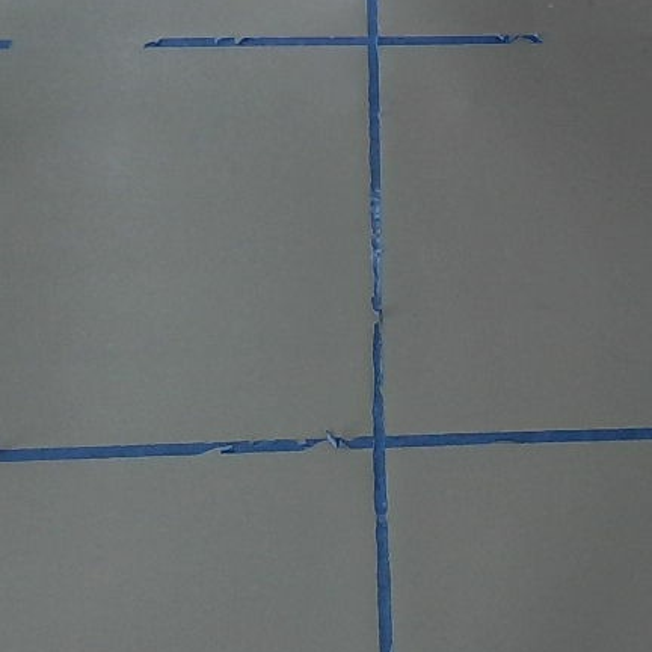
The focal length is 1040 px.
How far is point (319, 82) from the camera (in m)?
0.97
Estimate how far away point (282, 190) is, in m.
0.93
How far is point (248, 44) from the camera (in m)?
0.99
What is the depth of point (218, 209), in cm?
91.7
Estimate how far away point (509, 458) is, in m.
0.83
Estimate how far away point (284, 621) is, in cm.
77.8
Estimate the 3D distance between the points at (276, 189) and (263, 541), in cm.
31.2
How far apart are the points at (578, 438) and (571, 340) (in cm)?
8.8
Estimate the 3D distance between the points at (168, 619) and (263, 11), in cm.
56.9
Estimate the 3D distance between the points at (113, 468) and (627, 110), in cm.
55.4
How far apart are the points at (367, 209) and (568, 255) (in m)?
0.18
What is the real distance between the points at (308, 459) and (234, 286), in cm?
16.7
